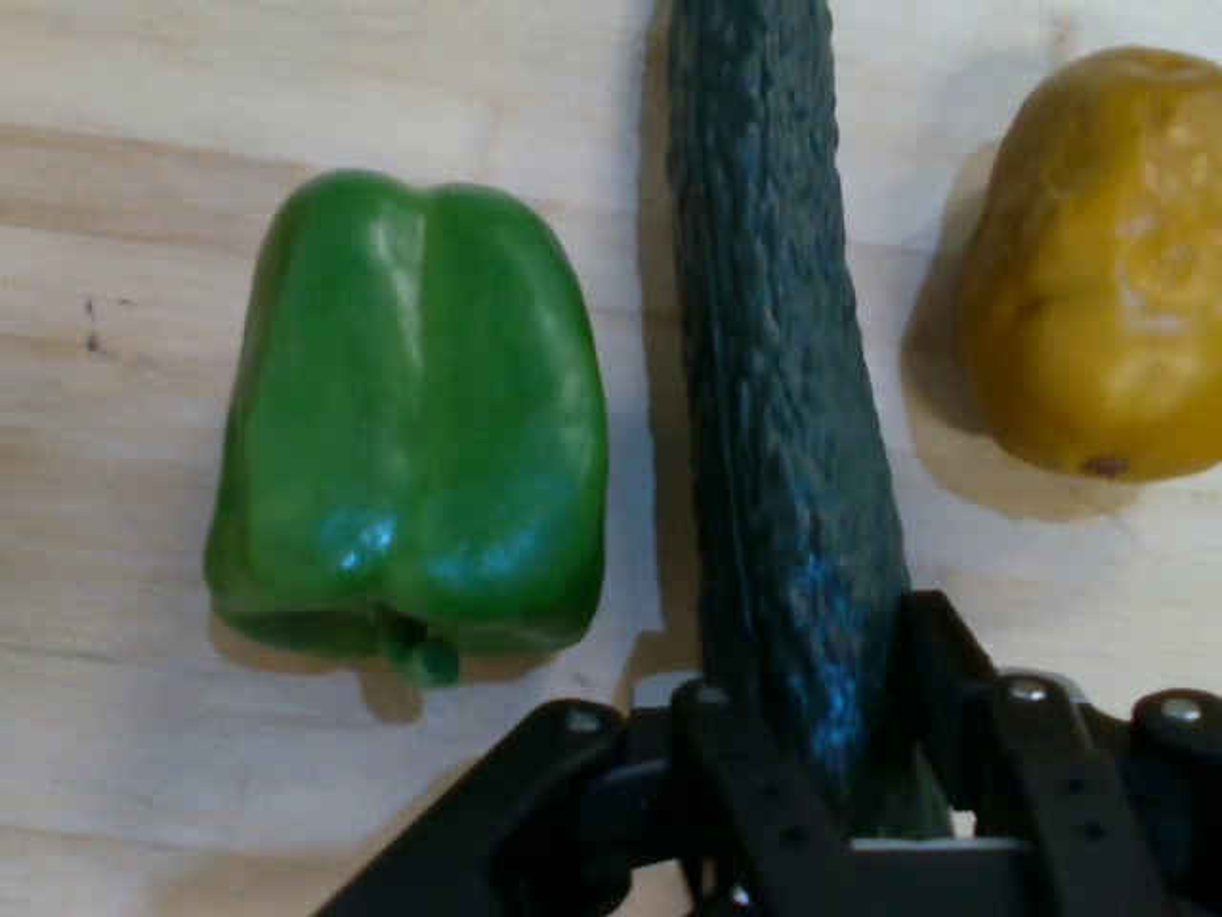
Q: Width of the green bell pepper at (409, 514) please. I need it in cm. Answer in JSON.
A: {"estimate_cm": 6.0}
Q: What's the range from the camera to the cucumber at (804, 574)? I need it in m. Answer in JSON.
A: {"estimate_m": 0.168}
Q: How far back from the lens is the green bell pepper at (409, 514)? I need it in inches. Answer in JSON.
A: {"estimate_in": 6.9}
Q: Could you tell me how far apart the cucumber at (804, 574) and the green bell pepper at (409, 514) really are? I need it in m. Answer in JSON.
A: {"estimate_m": 0.060}
